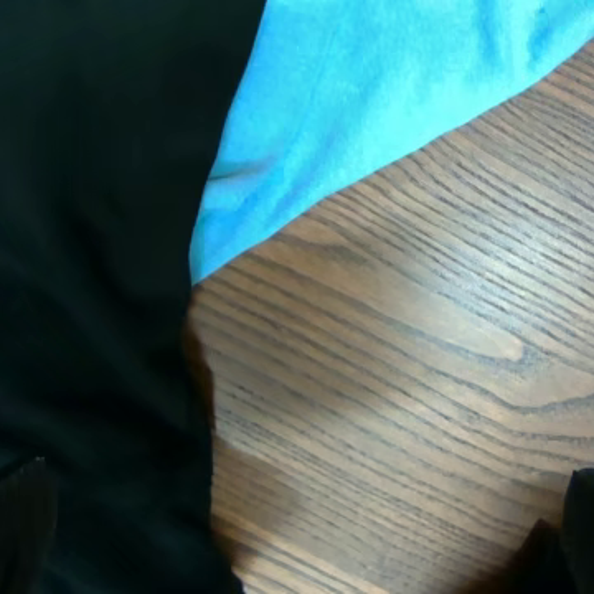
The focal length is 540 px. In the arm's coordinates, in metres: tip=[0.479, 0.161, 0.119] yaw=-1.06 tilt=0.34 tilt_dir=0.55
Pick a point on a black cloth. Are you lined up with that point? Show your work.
Black cloth: at (4, 122)
Going straight down, the gripper lands at: (314, 346)
Offset right in the picture ≈ -0.112 m
Offset up in the picture ≈ 0.084 m
Picture right, in the arm's axes = (cos(yaw), sin(yaw)) = (cos(-1.06), sin(-1.06)) = (0.489, -0.872)
Picture up, in the arm's axes = (-sin(yaw), cos(yaw)) = (0.872, 0.489)
Move = offset right * picture right + offset up * picture up = -0.112 * (0.489, -0.872) + 0.084 * (0.872, 0.489) = (0.018, 0.139) m
Goal = tip + move = (0.479, 0.161) + (0.018, 0.139) = (0.497, 0.300) m
Length of the move = sqrt(0.018^2 + 0.139^2) = 0.140 m
Lined up (within 0.02 m)? 0.140 >= 0.02, so no
